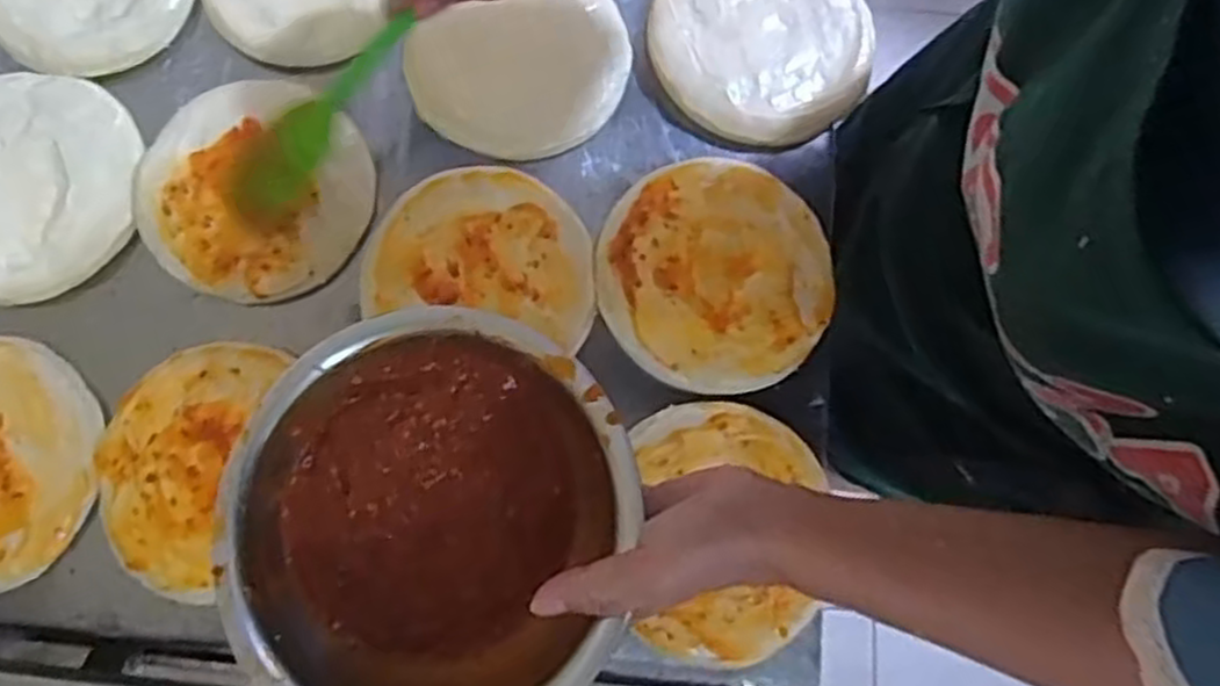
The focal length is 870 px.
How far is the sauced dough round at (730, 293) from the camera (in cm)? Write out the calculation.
Endpoints: (596, 278), (833, 278)
Physical span ~ 15.4 cm
Span in the image = 833 - 596 = 237 px
Distance = focal length * physical span / span in the image = 870 * 15.4 / 237 = 56.5 cm
